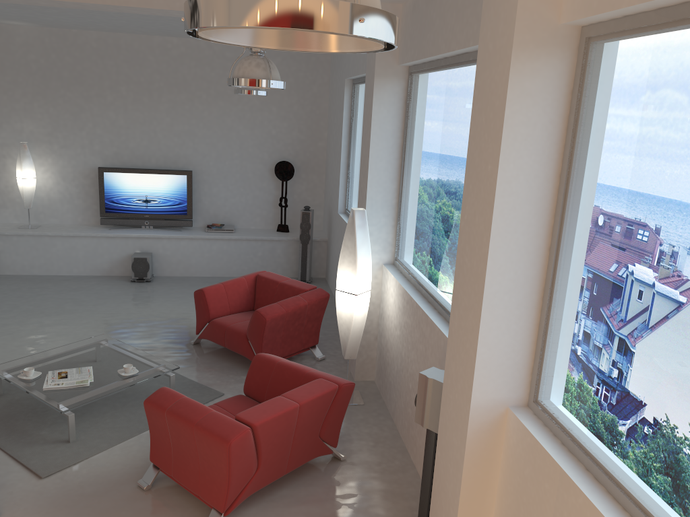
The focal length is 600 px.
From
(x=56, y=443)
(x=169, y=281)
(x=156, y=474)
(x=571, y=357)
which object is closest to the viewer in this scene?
(x=571, y=357)

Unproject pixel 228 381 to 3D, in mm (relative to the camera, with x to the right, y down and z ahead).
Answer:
(-1125, 1183, 5750)

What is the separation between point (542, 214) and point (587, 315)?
51 cm

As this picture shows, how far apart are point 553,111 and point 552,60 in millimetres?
217

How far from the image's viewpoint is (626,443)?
2276 millimetres

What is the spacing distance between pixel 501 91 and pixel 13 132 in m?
8.36

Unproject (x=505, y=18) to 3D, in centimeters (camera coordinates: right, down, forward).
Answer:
(70, -106, 263)

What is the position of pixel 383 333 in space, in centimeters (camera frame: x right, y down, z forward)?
(36, 71, 562)

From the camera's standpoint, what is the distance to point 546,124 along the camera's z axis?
2.66m

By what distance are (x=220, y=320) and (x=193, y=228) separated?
141 inches

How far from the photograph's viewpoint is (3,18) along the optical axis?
25.4 feet

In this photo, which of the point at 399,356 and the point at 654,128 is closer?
the point at 654,128

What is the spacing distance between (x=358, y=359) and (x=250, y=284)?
5.32 feet

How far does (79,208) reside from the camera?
362 inches

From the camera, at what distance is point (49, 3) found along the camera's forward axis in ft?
15.9

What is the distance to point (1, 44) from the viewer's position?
847cm

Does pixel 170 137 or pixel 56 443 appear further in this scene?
pixel 170 137

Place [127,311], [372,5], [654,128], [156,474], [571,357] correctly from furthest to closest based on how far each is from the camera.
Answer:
1. [127,311]
2. [156,474]
3. [571,357]
4. [654,128]
5. [372,5]

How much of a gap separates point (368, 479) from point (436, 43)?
315 centimetres

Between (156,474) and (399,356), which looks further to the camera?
(399,356)

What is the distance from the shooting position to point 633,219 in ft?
7.39

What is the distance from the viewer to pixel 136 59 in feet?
28.9

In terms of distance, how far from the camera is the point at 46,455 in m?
4.39
